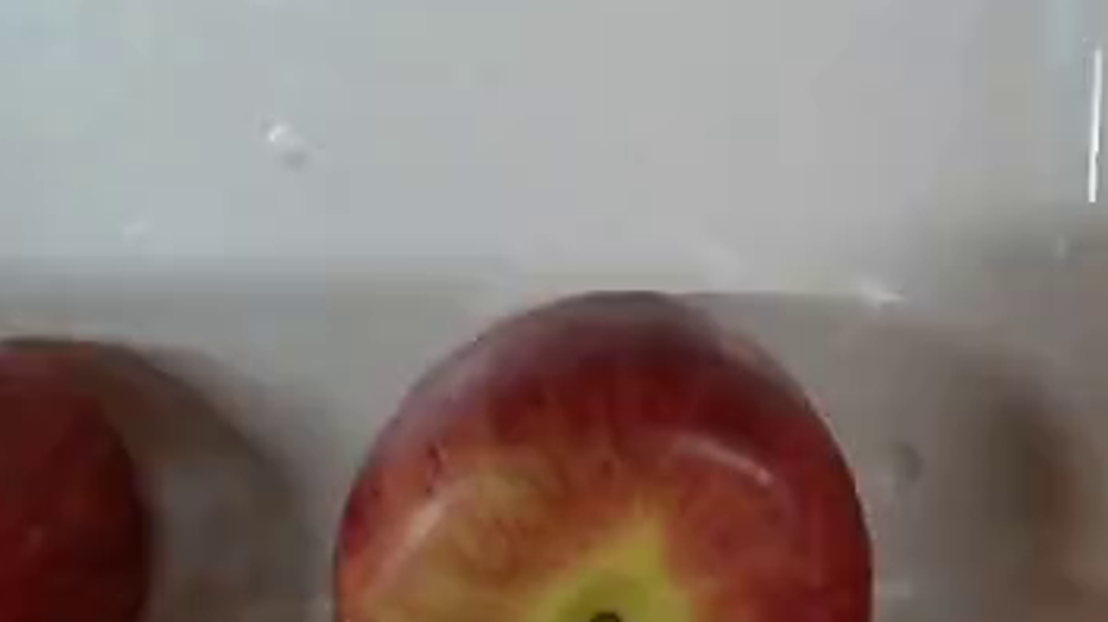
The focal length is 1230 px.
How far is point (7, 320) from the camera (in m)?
0.210
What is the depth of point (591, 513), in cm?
14.8
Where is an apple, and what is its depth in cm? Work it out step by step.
Pixel: (604, 588)
Edge pixels: (336, 577), (869, 577)
Size in the image = 869 - 336 = 533 px
Real size ≈ 6.8 cm
Distance = focal length * real size / size in the image = 1230 * 6.8 / 533 = 15.7 cm
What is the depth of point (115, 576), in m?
0.186
